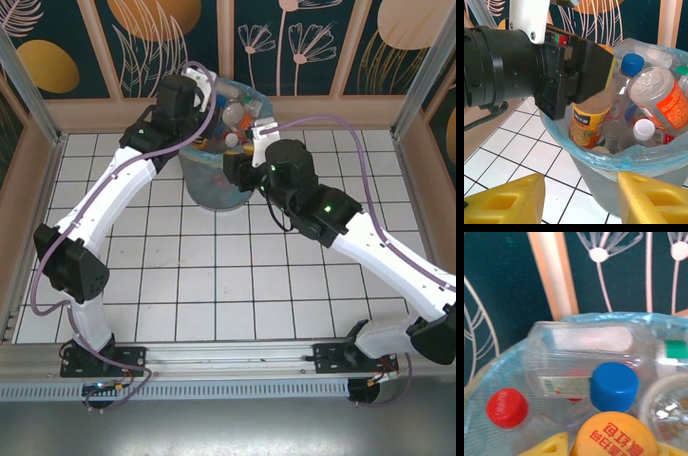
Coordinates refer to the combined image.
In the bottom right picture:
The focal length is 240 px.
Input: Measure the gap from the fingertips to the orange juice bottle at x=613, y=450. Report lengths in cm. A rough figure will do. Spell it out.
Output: Two centimetres
